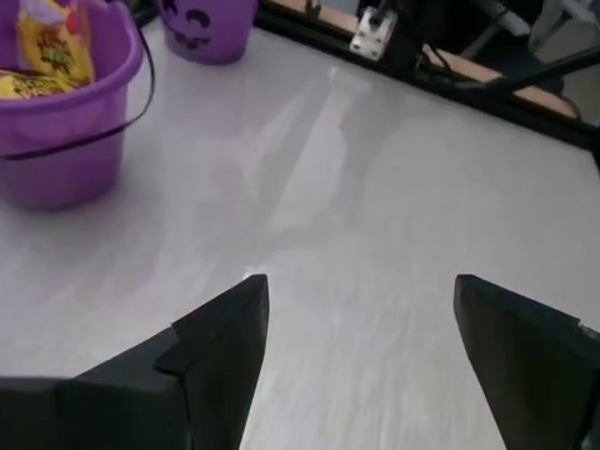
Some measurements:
Distance of the spot at pixel (208, 321) from the lens? (in inches)
3.1 inches
What's the depth to the spot at pixel (208, 361)? (in inches)
2.7 inches
What's nearer the camera in this picture, the spot at pixel (179, 149) or the spot at pixel (276, 308)?
The spot at pixel (276, 308)
